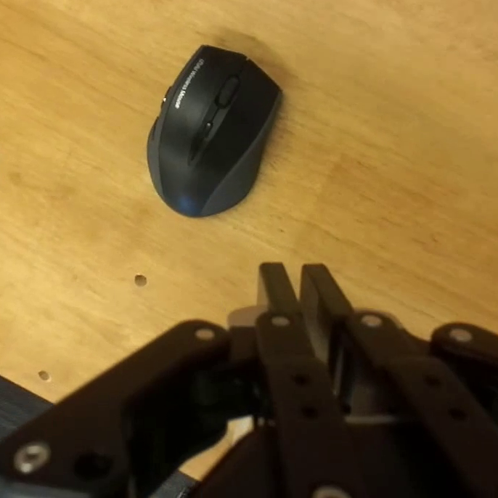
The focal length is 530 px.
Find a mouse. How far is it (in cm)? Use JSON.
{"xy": [221, 101], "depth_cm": 30.8}
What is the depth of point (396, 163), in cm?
31.9
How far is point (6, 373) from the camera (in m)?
0.46
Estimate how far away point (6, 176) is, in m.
0.39
